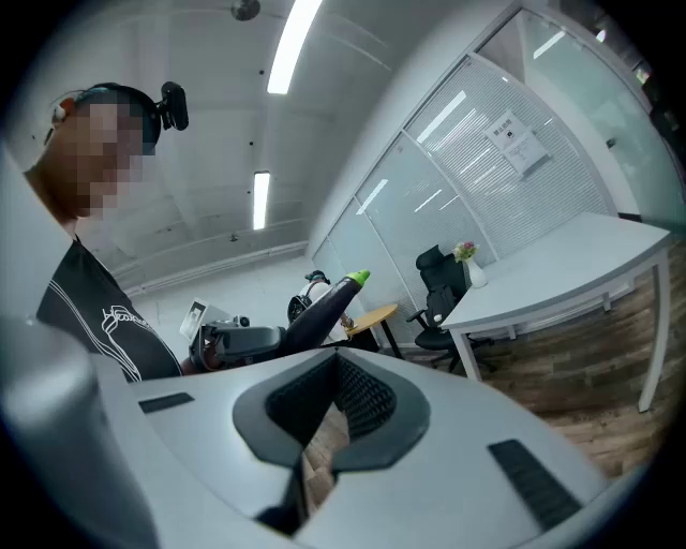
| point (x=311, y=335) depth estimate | 0.5 feet. |
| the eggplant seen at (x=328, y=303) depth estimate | 0.6 feet. |
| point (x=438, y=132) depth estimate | 3.8 feet. |
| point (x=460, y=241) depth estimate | 4.5 feet. |
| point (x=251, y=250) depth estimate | 13.1 feet. |
